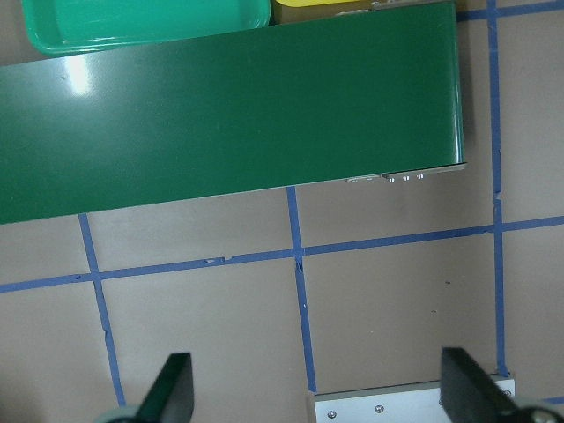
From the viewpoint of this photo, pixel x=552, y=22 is 17.3 inches away.
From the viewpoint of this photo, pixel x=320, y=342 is 20.1 inches away.
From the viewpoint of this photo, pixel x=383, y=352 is 20.2 inches away.
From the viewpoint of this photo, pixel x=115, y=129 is 15.5 inches away.
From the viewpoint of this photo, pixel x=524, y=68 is 17.7 inches away.
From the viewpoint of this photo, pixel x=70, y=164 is 15.7 inches away.
